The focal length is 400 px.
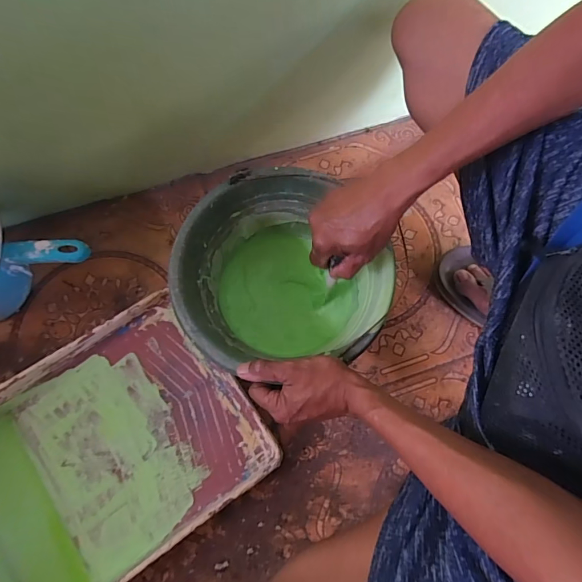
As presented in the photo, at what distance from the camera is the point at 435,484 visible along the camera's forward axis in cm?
28.9

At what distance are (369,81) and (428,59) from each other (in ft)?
0.56

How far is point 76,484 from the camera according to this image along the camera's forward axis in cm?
53.3

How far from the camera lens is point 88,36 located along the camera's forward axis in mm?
431

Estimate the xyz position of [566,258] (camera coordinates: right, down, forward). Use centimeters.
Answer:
(21.5, -2.5, 30.3)

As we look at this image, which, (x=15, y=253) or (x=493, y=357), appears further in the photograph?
(x=15, y=253)

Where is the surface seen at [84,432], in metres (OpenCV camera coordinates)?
(-0.274, 0.188, 0.545)

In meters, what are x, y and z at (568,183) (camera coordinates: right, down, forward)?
(0.253, -0.098, 0.353)

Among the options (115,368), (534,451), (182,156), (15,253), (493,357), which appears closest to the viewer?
(534,451)

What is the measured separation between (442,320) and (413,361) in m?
0.08

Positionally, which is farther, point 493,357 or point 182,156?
point 182,156

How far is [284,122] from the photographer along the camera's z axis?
61.3cm

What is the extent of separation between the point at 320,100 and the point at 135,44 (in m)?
0.26

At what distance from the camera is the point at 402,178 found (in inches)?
13.42

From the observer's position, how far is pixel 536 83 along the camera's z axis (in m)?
0.29

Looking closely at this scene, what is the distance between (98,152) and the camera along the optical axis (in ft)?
1.89

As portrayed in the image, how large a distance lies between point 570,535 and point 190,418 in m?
0.43

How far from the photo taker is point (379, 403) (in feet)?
1.14

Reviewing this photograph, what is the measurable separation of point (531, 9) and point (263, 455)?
697 mm

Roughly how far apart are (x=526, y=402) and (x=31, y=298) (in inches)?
25.92

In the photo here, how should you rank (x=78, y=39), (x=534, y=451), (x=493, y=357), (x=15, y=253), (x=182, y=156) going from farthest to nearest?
(x=182, y=156)
(x=15, y=253)
(x=78, y=39)
(x=493, y=357)
(x=534, y=451)

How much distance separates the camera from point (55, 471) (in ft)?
1.77

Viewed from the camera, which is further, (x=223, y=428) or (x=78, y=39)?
(x=223, y=428)
